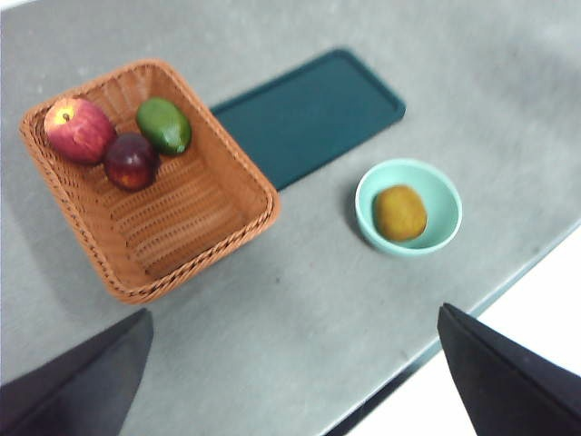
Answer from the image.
Let me know the depth of the point at 173,58.
25.0 inches
How far is the point at 359,244 from where the picture was taken?
19.8 inches
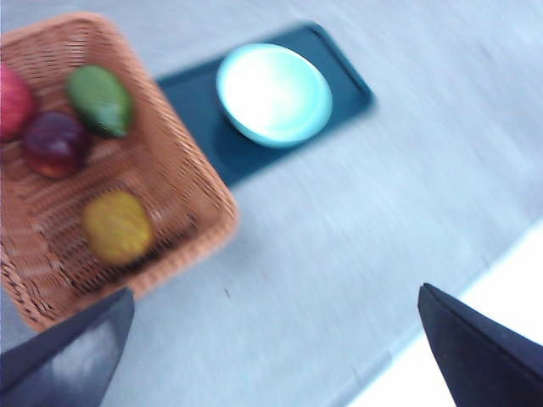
Let me know the depth of the point at 239,205.
17.1 inches
How far is the point at 165,306 from where the picture was taken?
15.1 inches
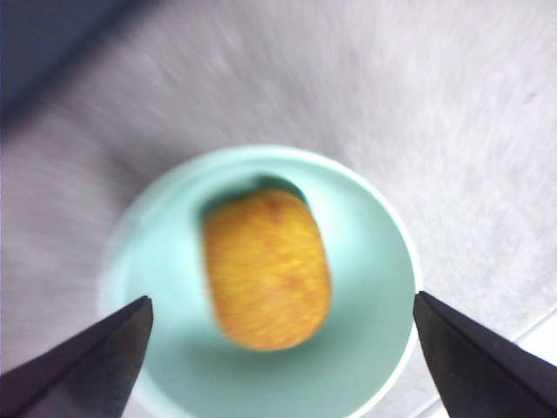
Let me know the depth of the point at 228,124.
7.6 inches
How far is the point at 501,260 from where the picture was taken?
8.6 inches
